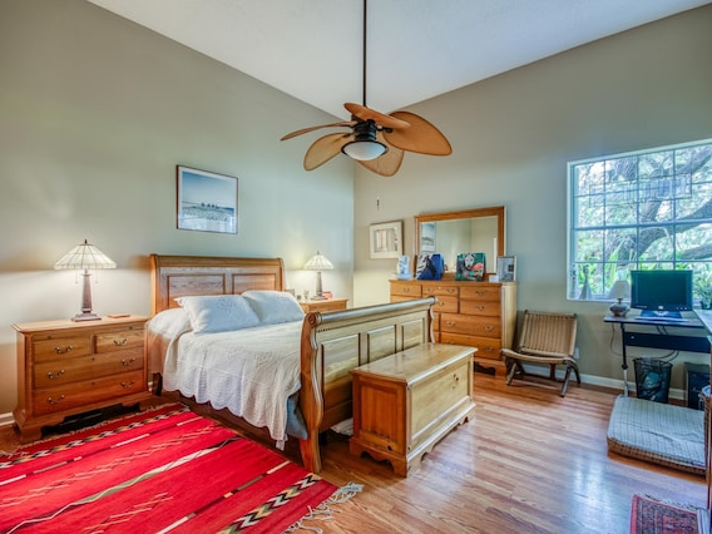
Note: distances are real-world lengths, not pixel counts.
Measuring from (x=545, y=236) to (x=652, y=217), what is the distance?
963 millimetres

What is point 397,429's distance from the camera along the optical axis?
2.20 metres

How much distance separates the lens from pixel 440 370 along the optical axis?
2.52 metres

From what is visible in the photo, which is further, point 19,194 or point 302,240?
point 302,240

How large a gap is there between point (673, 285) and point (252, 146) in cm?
466

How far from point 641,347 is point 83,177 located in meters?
5.40

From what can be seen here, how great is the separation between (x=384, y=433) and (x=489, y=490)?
65 cm

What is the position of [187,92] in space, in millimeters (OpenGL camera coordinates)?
(-1813, 1879, -3933)

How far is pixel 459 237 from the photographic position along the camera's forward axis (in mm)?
4813

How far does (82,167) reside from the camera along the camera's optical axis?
3.22 meters

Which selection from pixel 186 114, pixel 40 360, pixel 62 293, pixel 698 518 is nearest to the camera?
pixel 698 518

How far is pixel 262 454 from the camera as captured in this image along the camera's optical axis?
7.94ft

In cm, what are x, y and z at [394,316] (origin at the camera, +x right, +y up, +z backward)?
(31, -40, -298)

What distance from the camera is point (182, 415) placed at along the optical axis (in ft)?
10.0

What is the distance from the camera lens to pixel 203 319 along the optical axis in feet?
10.6

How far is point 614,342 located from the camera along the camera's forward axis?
375 centimetres

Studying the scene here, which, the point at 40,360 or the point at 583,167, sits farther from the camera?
the point at 583,167

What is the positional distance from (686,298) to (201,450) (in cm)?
416

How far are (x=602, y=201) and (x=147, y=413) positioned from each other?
4893 millimetres

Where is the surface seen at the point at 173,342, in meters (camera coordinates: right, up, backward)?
(-1.60, -0.67, -3.21)

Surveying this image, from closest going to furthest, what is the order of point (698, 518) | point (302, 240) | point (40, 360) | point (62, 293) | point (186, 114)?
point (698, 518), point (40, 360), point (62, 293), point (186, 114), point (302, 240)

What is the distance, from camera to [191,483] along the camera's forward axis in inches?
82.9

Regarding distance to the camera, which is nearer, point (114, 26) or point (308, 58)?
point (114, 26)
